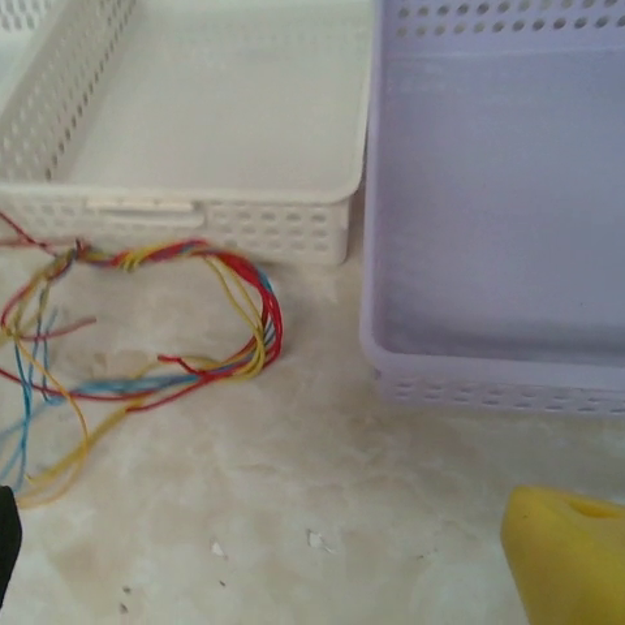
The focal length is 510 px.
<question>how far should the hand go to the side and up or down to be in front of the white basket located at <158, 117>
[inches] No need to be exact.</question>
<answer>left by 3, up by 1</answer>
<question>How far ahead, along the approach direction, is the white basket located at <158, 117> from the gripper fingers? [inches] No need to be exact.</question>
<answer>16</answer>
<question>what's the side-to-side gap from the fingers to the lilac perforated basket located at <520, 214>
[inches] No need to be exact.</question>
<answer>right by 7</answer>
